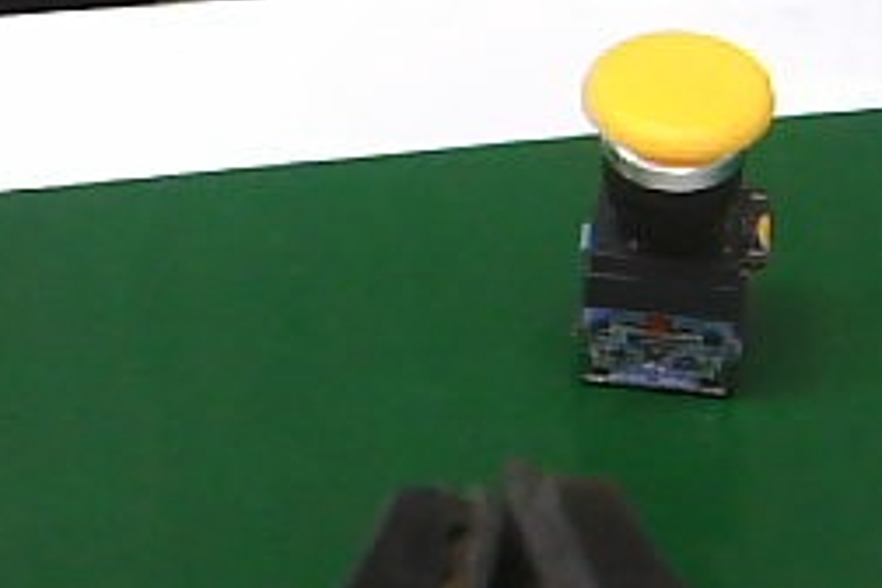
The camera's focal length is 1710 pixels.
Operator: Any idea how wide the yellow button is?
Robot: 4 cm
